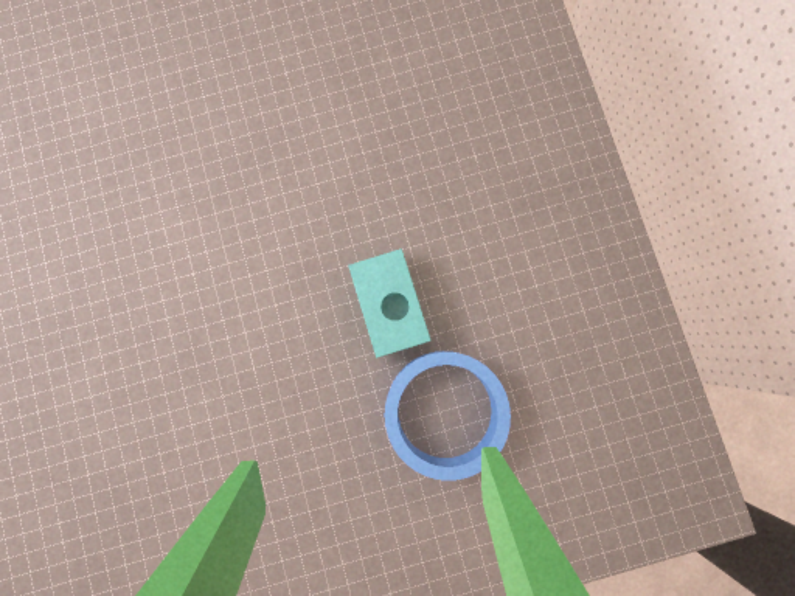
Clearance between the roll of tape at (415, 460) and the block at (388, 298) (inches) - 0.4 in
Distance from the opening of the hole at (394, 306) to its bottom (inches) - 0.7 in
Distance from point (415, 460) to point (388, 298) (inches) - 4.9 in
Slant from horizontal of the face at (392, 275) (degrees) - 0 degrees
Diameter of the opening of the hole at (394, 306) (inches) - 0.9 in
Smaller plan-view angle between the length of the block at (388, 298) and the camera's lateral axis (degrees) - 73 degrees
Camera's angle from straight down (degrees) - 6 degrees
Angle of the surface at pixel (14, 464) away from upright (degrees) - 90 degrees
